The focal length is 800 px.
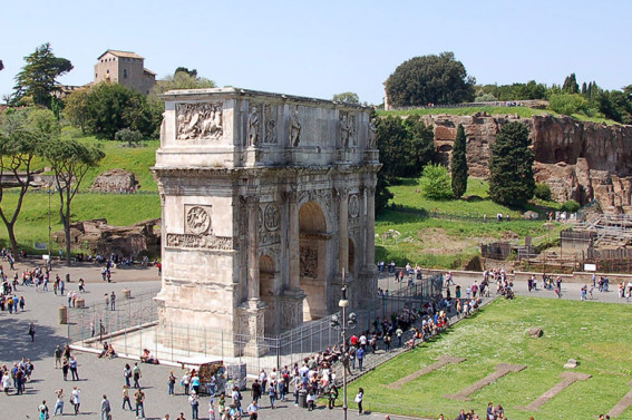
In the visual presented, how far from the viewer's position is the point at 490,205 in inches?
2950

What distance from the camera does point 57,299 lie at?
4327cm

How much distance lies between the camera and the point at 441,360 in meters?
31.2

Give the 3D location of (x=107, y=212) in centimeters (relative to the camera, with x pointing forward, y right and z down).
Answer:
(6425, -1663, 16)

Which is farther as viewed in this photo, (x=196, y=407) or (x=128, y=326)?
(x=128, y=326)

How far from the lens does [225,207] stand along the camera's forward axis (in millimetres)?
30939

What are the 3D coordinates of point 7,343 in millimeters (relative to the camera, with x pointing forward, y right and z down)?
(33943, -12914, 5582)

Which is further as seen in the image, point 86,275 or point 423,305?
point 86,275

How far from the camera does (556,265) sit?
4950cm

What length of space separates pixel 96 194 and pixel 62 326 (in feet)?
107

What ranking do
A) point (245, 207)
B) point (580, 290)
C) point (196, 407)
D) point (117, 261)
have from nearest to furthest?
1. point (196, 407)
2. point (245, 207)
3. point (580, 290)
4. point (117, 261)

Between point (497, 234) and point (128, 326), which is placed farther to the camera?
point (497, 234)

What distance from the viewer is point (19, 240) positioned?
5874cm

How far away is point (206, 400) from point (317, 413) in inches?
153

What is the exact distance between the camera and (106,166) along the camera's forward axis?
2960 inches

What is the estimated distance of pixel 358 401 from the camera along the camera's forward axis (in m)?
25.1

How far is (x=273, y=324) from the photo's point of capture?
33385 mm

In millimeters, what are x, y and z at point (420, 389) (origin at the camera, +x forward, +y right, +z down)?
(27676, 3583, 6122)

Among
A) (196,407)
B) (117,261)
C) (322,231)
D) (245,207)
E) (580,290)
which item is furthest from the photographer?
(117,261)

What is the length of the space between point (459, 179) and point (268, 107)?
47.1m

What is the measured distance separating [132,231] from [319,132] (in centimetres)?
2350

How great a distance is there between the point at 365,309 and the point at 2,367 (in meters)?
17.6

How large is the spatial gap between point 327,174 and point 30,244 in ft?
101
